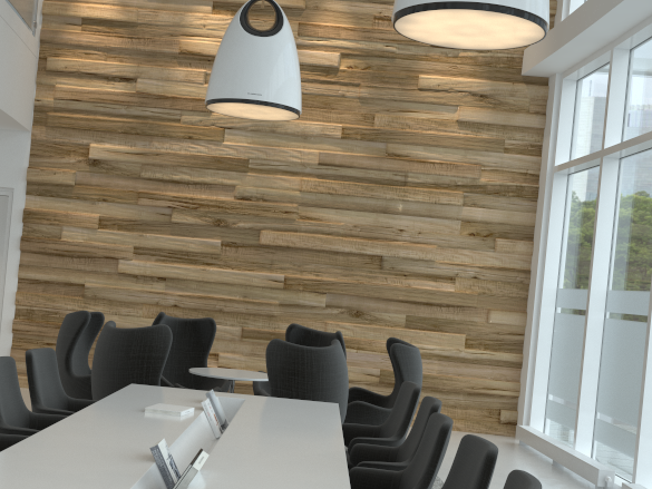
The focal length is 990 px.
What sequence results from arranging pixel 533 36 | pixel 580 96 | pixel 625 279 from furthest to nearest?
pixel 580 96
pixel 625 279
pixel 533 36

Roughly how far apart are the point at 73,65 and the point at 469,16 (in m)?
7.73

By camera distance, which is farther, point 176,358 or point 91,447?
point 176,358

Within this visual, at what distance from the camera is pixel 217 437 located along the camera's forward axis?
6028 mm

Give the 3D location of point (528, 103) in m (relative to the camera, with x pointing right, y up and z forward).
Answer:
(2.40, 1.67, 11.82)

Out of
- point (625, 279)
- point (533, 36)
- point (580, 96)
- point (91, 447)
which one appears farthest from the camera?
point (580, 96)

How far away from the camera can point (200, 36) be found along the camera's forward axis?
12.0 meters

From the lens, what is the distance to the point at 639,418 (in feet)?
27.3

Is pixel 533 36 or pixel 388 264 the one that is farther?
pixel 388 264

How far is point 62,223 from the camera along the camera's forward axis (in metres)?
11.9

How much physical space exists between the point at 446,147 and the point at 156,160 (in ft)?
11.4

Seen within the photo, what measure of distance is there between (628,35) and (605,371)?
10.7ft

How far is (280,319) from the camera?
11.8 m

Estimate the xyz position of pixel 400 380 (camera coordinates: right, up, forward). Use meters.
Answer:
(0.65, -1.19, 8.62)

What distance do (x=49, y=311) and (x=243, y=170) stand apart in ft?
9.54

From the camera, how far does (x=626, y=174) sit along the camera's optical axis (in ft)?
31.8

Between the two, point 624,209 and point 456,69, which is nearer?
point 624,209

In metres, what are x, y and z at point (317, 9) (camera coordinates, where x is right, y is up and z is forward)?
(-0.11, 2.81, 11.99)

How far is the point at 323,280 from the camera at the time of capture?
1180 centimetres

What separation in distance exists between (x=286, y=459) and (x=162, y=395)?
6.95 feet

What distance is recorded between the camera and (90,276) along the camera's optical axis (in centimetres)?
1192

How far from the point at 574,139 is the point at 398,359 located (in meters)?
4.18

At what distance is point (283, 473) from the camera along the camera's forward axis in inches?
168
